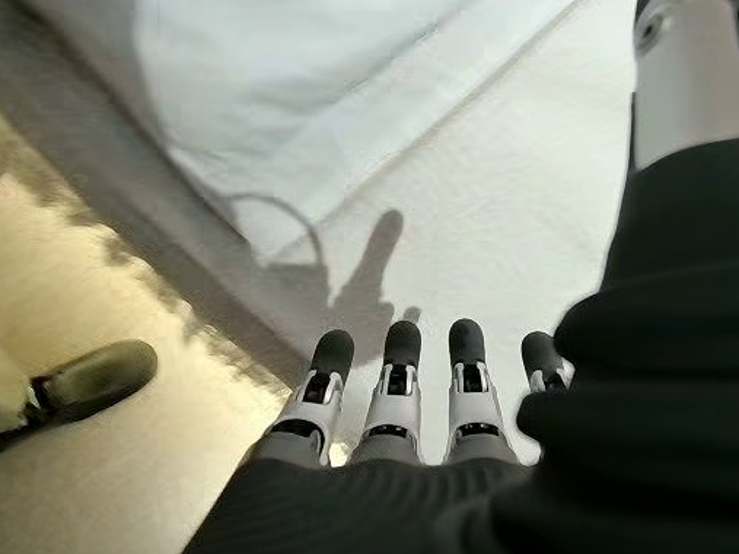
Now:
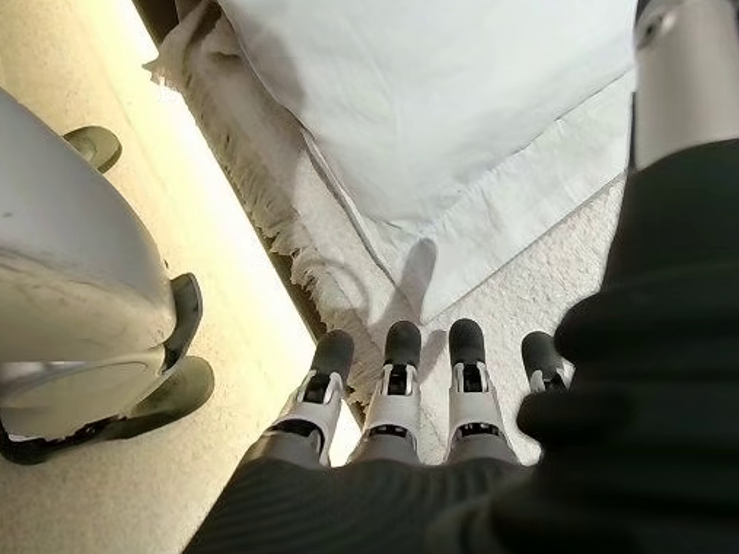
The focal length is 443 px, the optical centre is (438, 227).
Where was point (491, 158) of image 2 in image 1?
[359, 116]
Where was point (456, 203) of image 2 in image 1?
[337, 160]
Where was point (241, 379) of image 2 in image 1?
[184, 351]
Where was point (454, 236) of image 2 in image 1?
[339, 189]
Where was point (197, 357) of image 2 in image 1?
[136, 340]
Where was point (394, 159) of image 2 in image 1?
[274, 129]
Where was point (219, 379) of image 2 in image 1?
[162, 356]
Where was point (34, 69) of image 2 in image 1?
out of view
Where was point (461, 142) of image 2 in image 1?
[330, 105]
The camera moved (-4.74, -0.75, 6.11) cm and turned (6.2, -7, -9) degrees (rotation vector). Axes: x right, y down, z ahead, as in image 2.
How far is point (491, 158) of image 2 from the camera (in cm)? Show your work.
Same point in image 1: (359, 116)
Lens distortion: small
Without the rotation = (359, 116) rotated by (-6.2, 7, 9) degrees = (429, 160)
Disparity in x = 429 − 491 = -62 px
Pixels from centre = 429 − 438 = -9 px
Depth = (focal length × move right − pixels from centre × move ahead) / disparity = (443 × (-4.74) − (-9) × 6.11) / (-62) = (-2099.82 − (-54.99)) / (-62) = -2044.83 / (-62) = 33.0 cm
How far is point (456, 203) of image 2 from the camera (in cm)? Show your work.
Same point in image 1: (337, 160)
Lens distortion: small
Without the rotation = (337, 160) rotated by (-6.2, 7, 9) degrees = (401, 199)
Disparity in x = 401 − 456 = -55 px
Pixels from centre = 401 − 438 = -37 px
Depth = (focal length × move right − pixels from centre × move ahead) / disparity = (443 × (-4.74) − (-37) × 6.11) / (-55) = (-2099.82 − (-226.07)) / (-55) = -1873.75 / (-55) = 34.1 cm
